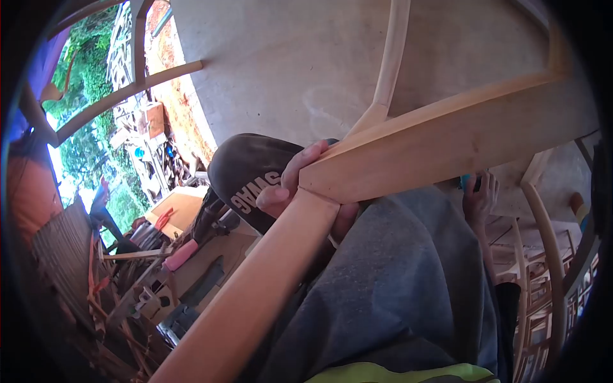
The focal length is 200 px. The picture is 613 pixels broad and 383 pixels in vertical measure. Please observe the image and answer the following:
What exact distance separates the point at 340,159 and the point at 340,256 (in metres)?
0.072

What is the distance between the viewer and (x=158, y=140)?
9.337 feet

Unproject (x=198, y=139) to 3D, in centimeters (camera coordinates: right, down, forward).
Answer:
(-151.5, -67.9, 235.5)

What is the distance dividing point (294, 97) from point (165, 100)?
2916mm

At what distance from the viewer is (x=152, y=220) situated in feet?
6.474

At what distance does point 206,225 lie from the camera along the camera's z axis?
1057 millimetres

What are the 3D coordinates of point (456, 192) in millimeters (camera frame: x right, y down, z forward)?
(445, 12, 463)

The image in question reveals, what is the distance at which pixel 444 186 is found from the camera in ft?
1.537

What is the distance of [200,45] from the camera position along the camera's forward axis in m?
0.562

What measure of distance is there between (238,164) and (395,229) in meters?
0.259

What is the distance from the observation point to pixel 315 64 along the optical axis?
1.560 ft

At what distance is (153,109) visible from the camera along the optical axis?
220.9 centimetres

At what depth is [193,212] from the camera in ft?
6.536

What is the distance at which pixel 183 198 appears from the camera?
7.570ft

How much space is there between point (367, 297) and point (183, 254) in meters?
1.140

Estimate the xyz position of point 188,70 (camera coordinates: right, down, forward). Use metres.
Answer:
(-0.548, -0.545, 0.656)
